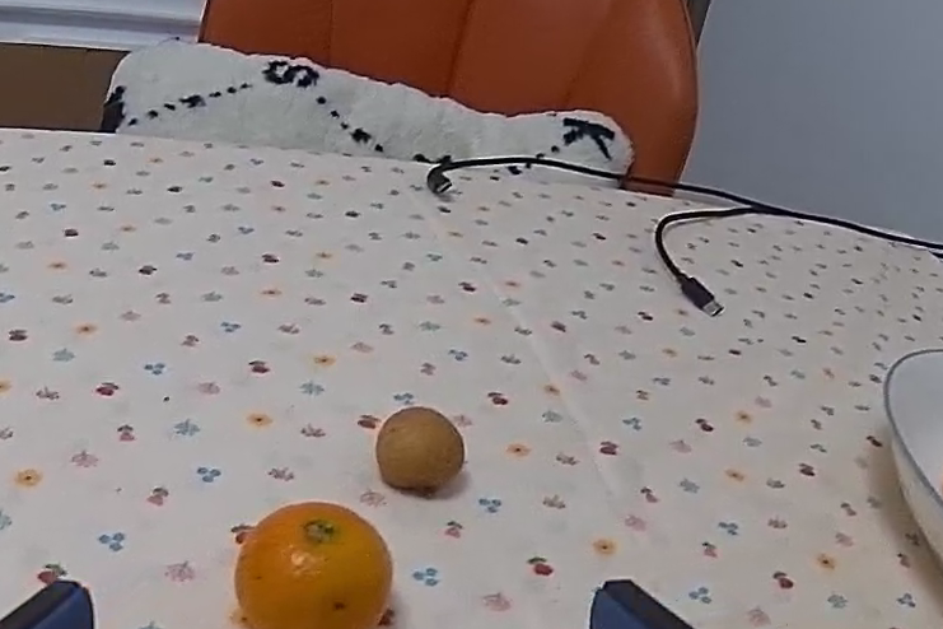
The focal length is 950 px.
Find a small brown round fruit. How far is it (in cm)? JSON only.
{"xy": [418, 451], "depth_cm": 29.0}
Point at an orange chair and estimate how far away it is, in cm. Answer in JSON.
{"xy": [460, 31], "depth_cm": 91.0}
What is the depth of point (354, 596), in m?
0.22
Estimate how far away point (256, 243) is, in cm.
42.6
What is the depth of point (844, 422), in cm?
38.5
